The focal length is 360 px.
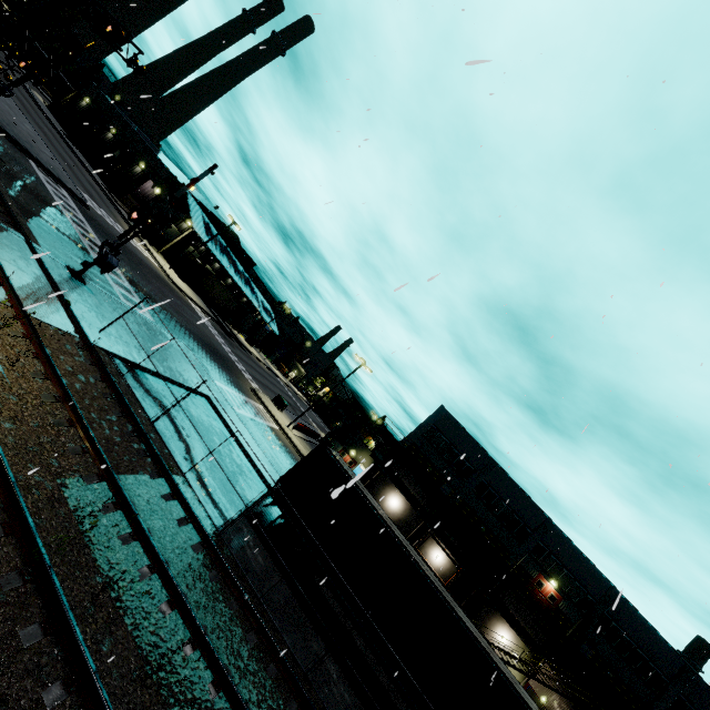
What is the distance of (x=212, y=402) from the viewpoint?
1889 centimetres

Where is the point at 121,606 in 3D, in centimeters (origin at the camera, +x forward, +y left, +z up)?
(591, 389, -419)

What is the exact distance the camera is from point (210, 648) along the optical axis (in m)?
6.47

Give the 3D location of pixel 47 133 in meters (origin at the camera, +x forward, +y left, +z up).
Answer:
(37.72, 32.71, 23.52)

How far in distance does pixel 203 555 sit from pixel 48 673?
447cm

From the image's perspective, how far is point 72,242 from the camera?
18438 mm

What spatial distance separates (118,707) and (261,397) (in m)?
29.7

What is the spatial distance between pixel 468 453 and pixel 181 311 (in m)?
33.7

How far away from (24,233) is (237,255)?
50.8 m

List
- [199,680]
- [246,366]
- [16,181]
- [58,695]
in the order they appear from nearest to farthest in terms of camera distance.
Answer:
[58,695] → [199,680] → [16,181] → [246,366]

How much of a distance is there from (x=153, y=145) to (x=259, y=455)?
199 ft

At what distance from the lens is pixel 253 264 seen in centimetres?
6619

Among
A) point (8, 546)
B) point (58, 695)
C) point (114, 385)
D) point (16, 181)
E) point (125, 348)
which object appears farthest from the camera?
point (16, 181)

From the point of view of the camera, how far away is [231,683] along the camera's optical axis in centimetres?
630

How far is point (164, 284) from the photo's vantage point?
34.1m

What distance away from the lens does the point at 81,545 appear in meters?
6.07

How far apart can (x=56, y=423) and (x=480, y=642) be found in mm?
13473

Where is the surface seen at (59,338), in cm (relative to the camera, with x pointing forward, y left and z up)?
(1009, 840, 46)

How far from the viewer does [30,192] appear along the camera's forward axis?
720 inches

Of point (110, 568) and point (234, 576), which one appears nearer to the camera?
point (110, 568)

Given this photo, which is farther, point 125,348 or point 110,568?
point 125,348

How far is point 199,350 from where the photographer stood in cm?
2648
